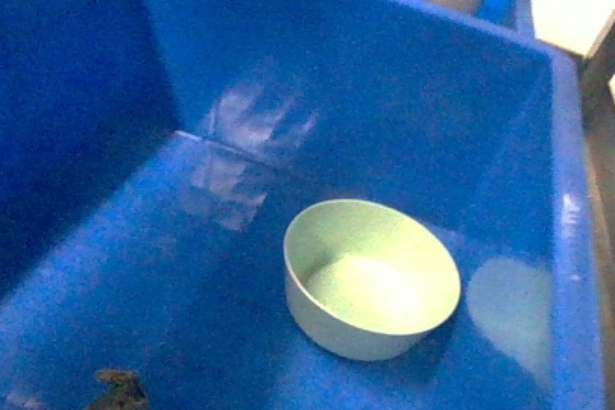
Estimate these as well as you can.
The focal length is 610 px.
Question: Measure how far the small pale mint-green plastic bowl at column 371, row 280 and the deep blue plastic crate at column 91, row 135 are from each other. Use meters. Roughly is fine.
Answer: Approximately 0.25 m.

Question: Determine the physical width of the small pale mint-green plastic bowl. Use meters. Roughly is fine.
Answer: Approximately 0.12 m.

